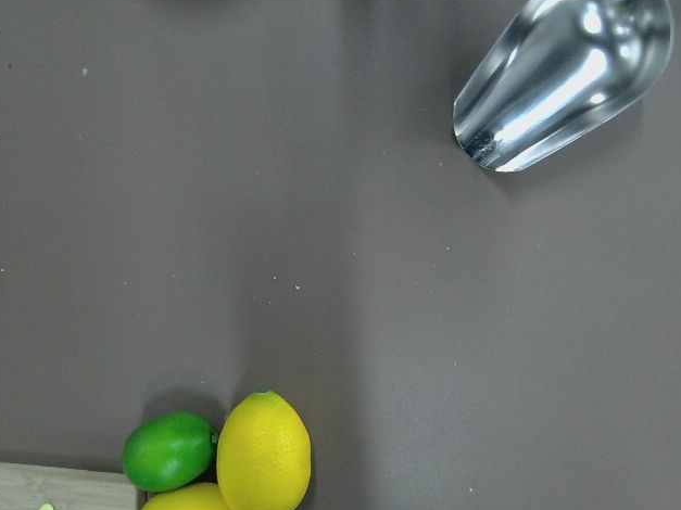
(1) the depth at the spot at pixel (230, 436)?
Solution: around 354 mm
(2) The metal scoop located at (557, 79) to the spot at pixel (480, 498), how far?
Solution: around 309 mm
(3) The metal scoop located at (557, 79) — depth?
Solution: around 341 mm
